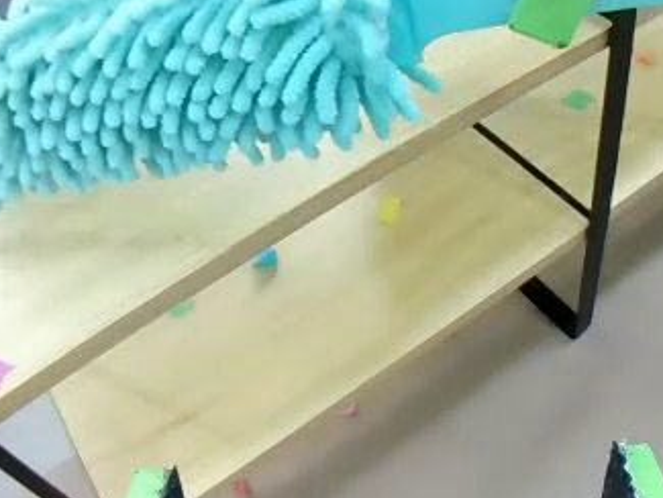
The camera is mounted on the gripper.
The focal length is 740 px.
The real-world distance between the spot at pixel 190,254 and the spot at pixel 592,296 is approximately 0.39 metres.
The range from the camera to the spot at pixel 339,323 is 0.51 metres.
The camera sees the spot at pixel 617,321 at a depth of 0.65 metres.
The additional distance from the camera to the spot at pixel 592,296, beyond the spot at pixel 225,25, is 0.35 metres.
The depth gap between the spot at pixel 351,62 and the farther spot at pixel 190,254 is 0.08 metres.
